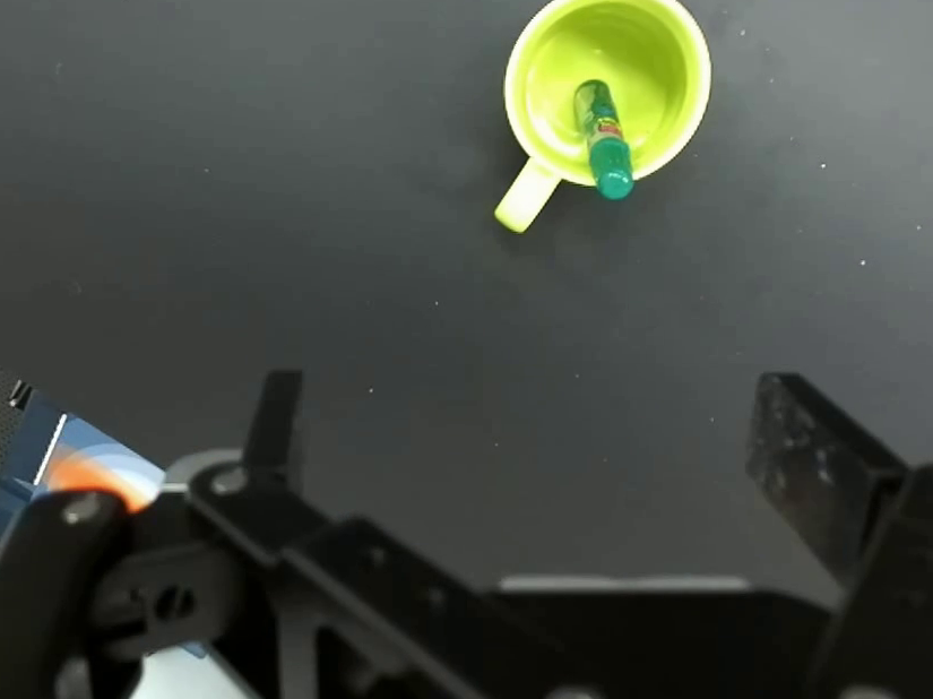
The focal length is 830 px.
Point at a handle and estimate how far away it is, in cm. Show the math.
Position in the image: (533, 186)
Edges: (506, 225), (545, 168)
Span in the image = √((545 - 506)² + (225 - 168)²) = 69 px
Real span ≈ 3.3 cm
Depth = focal length × real span / span in the image = 830 × 3.3 / 69 = 39.7 cm
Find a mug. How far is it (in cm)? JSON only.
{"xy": [618, 36], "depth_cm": 43.7}
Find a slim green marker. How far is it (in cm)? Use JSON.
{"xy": [597, 121], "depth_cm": 37.9}
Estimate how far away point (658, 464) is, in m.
0.495
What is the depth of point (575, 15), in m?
0.398
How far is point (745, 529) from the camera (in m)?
0.494
